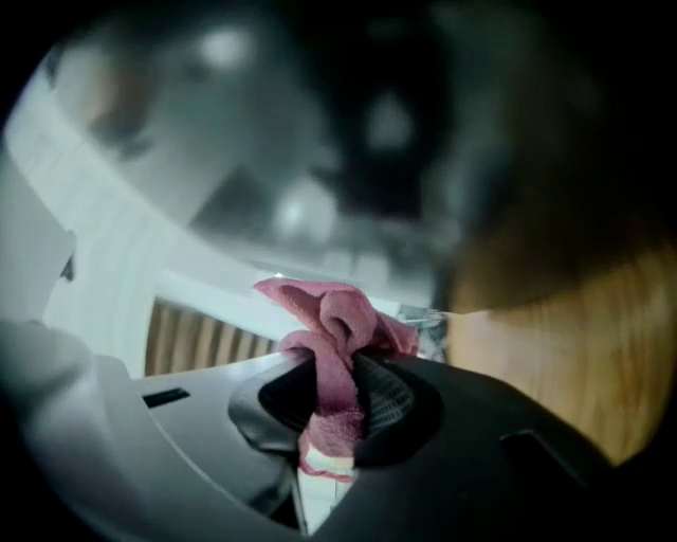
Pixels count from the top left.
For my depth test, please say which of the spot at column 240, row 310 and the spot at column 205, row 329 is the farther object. The spot at column 205, row 329
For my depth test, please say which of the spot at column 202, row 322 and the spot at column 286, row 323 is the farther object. The spot at column 202, row 322
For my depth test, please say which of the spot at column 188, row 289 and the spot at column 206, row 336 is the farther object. The spot at column 206, row 336
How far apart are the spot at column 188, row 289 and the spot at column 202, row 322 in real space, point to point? 889 millimetres
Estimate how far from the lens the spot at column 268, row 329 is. 974 millimetres
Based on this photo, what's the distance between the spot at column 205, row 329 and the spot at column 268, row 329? 1404 millimetres
